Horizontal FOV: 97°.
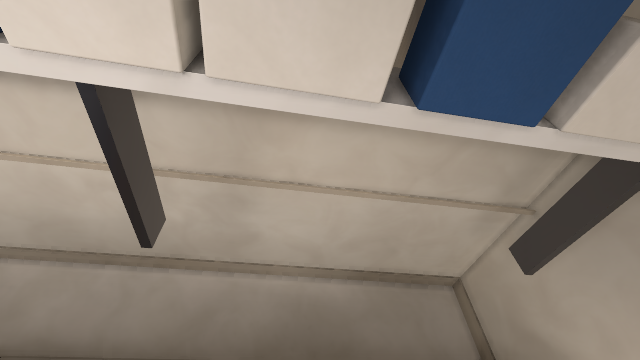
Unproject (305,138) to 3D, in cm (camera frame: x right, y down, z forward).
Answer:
(-8.2, -23.6, 162.2)

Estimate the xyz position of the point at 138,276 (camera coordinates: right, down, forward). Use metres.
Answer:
(-1.483, 0.788, 2.333)

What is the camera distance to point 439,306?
8.562ft

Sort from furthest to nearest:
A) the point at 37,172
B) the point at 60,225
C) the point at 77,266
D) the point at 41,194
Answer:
the point at 77,266
the point at 60,225
the point at 41,194
the point at 37,172

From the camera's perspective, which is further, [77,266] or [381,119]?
[77,266]

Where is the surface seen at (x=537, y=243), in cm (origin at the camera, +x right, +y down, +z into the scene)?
(120.2, 35.1, 157.8)

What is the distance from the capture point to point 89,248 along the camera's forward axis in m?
2.238

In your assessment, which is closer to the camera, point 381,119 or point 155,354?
point 381,119

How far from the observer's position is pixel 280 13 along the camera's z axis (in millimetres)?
596

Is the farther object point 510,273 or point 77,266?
point 77,266

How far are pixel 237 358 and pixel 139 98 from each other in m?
1.810

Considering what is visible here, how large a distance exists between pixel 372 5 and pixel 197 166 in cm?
144.9

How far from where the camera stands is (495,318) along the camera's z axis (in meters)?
2.252

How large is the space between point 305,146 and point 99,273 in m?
2.038

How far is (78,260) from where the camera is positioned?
7.565 ft

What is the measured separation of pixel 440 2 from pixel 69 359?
108.78 inches

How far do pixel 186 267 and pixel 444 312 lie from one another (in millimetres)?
2305

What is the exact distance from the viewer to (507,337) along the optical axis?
212.3 centimetres

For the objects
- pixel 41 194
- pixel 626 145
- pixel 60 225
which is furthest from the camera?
pixel 60 225

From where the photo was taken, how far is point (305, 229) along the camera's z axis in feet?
7.114

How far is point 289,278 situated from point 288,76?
219.2 centimetres

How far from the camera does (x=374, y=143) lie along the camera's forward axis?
1.661 metres

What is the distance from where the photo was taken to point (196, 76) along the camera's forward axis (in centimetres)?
69.8
